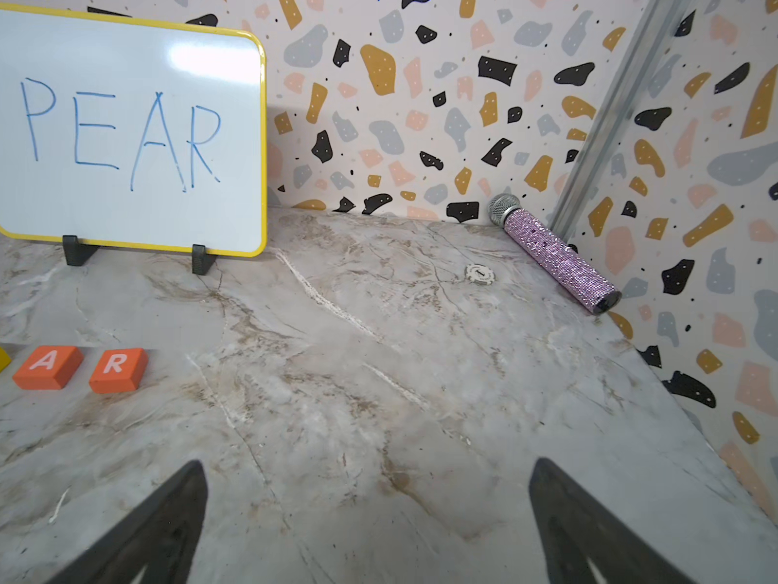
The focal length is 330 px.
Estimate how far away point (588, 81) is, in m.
0.458
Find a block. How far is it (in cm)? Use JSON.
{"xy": [47, 372], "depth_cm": 25.2}
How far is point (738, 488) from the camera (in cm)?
25.3
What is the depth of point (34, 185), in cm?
35.3
